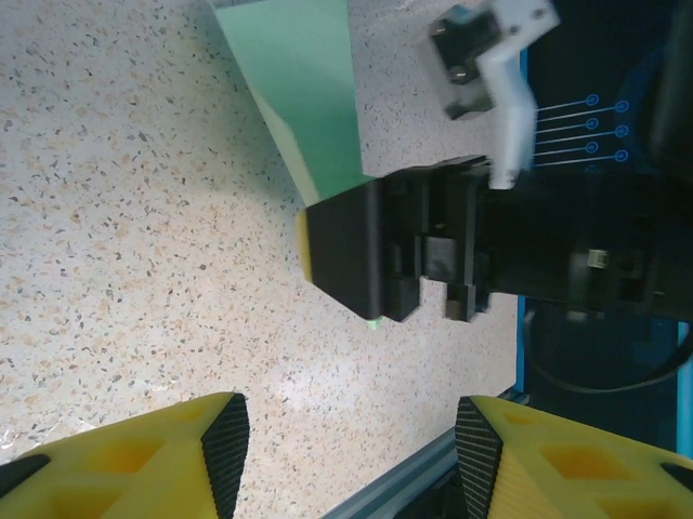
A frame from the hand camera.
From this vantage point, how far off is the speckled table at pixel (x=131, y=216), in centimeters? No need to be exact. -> The speckled table at pixel (x=131, y=216) lies at roughly 21 cm from the camera.
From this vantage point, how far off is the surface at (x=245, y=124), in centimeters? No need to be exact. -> The surface at (x=245, y=124) lies at roughly 26 cm from the camera.
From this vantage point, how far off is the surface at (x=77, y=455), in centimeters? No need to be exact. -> The surface at (x=77, y=455) lies at roughly 6 cm from the camera.
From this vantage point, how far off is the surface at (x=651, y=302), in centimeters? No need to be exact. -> The surface at (x=651, y=302) lies at roughly 15 cm from the camera.
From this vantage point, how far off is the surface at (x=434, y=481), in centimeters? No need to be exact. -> The surface at (x=434, y=481) lies at roughly 45 cm from the camera.
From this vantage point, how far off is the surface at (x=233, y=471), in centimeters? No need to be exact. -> The surface at (x=233, y=471) lies at roughly 8 cm from the camera.
